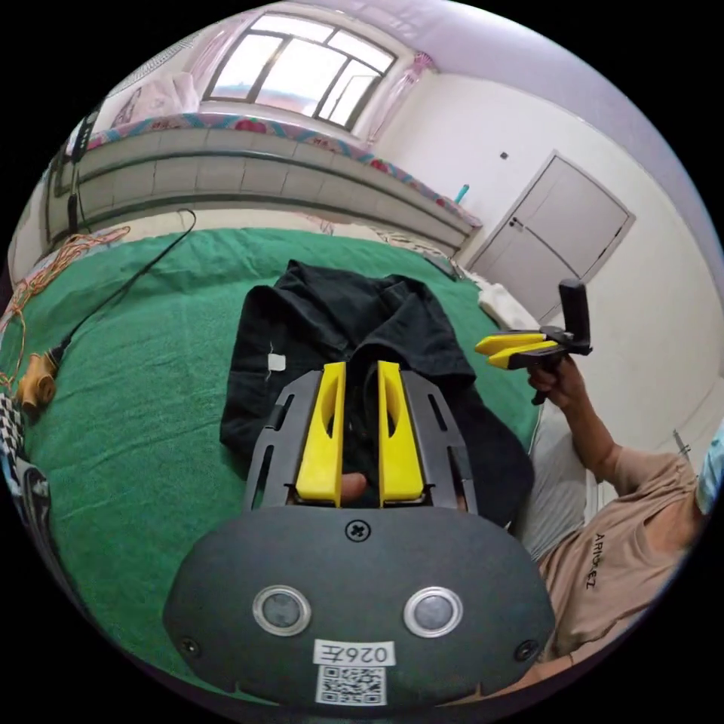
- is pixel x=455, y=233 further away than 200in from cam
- No.
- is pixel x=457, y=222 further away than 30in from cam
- Yes.
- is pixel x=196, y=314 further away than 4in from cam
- Yes.
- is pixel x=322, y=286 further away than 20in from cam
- No.
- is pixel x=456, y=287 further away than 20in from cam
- Yes.
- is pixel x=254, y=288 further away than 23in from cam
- No.
